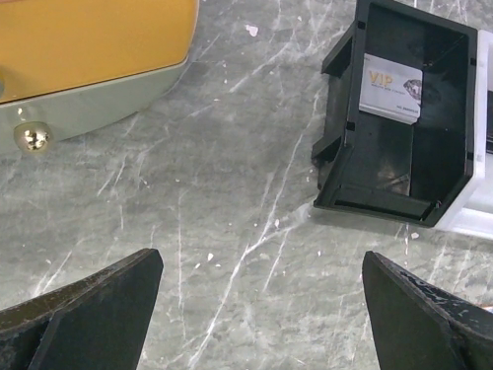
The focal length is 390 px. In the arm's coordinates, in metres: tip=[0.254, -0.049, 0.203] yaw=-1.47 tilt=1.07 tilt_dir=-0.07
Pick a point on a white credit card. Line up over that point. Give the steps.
White credit card: pixel (391, 85)
Where the gripper would land: (216, 271)
Offset right in the picture ≈ 0.171 m
Offset up in the picture ≈ 0.189 m
Picture right, in the arm's axes = (cos(yaw), sin(yaw)) = (cos(-1.47), sin(-1.47)) = (0.101, -0.995)
Picture up, in the arm's axes = (-sin(yaw), cos(yaw)) = (0.995, 0.101)
Move = offset right × picture right + offset up × picture up = 0.171 × (0.101, -0.995) + 0.189 × (0.995, 0.101) = (0.205, -0.151) m
Goal = tip + move = (0.254, -0.049) + (0.205, -0.151) = (0.459, -0.200) m
Distance to move = √(0.205² + (-0.151)²) = 0.255 m
Lined up before moving (within 0.02 m)? 0.255 ≥ 0.02, so no
